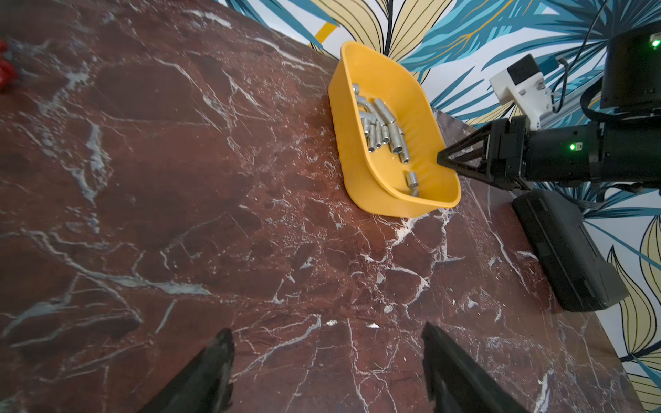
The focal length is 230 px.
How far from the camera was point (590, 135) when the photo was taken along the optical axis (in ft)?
0.762

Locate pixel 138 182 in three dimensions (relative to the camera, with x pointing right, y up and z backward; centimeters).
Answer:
(-15.7, 1.8, -18.9)

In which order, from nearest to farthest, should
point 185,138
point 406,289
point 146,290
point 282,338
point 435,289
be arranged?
point 146,290 → point 282,338 → point 185,138 → point 406,289 → point 435,289

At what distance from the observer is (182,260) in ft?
0.599

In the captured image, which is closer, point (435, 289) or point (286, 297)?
point (286, 297)

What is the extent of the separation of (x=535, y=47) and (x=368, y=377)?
2.233ft

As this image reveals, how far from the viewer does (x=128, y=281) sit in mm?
162

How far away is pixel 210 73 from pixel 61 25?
0.397ft

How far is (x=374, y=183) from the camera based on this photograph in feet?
0.830

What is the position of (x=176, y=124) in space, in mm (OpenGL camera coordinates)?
(-150, 74, -225)

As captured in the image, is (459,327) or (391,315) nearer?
(391,315)

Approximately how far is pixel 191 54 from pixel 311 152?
17.2 centimetres

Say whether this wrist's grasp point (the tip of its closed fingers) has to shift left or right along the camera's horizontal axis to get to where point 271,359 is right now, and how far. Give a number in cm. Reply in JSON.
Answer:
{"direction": "left", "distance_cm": 4.7}

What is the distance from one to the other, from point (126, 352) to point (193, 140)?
168 millimetres

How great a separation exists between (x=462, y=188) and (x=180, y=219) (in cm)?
46.9

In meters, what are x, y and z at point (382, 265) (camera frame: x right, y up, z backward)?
(0.063, -0.067, -0.280)

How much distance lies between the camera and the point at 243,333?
0.600 ft

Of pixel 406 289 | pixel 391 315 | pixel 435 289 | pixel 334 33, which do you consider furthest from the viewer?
pixel 334 33

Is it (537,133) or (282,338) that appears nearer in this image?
(282,338)

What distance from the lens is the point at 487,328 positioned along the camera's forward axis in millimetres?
325

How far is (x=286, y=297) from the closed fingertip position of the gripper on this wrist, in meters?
0.125

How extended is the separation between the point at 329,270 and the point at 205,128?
18.8 centimetres

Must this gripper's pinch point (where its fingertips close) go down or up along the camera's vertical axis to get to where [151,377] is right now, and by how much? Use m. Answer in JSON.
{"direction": "down", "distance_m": 0.054}

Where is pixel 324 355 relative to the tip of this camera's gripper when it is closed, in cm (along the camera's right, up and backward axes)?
(-0.5, -7.4, -11.1)

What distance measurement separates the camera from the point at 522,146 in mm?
255

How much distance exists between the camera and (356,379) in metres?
0.211

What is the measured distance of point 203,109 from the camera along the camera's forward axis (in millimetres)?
247
